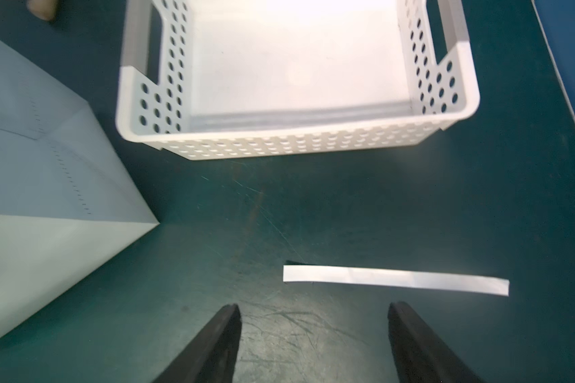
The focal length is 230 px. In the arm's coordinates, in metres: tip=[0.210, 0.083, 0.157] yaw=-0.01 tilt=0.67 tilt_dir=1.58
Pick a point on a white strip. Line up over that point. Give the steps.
White strip: pixel (396, 280)
Going straight down, the gripper lands at: (316, 276)
Offset right in the image ~ 0.086 m
Offset up in the image ~ -0.003 m
Image right, in the arm's axes = (cos(yaw), sin(yaw)) = (cos(-0.01), sin(-0.01)) = (1.000, -0.010)
Image up, in the arm's axes = (-sin(yaw), cos(yaw)) = (0.010, 1.000)
Move = offset right * image right + offset up * image up = 0.086 * (1.000, -0.010) + (-0.003) * (0.010, 1.000) = (0.086, -0.004) m
Goal = tip + move = (0.210, 0.083) + (0.086, -0.004) = (0.296, 0.079) m
Length of the move = sqrt(0.086**2 + (-0.004)**2) = 0.086 m
Already lined up (within 0.02 m)? 0.086 >= 0.02, so no
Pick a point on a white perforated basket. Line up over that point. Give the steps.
White perforated basket: pixel (302, 140)
Going straight down, the gripper lands at: (316, 276)
Offset right in the image ~ -0.014 m
Offset up in the image ~ 0.121 m
Image right, in the arm's axes = (cos(yaw), sin(yaw)) = (cos(-0.01), sin(-0.01)) = (1.000, -0.010)
Image up, in the arm's axes = (-sin(yaw), cos(yaw)) = (0.010, 1.000)
Move = offset right * image right + offset up * image up = -0.014 * (1.000, -0.010) + 0.121 * (0.010, 1.000) = (-0.013, 0.121) m
Goal = tip + move = (0.210, 0.083) + (-0.013, 0.121) = (0.197, 0.204) m
Length of the move = sqrt((-0.013)**2 + 0.121**2) = 0.122 m
Already lined up (within 0.02 m)? 0.122 >= 0.02, so no
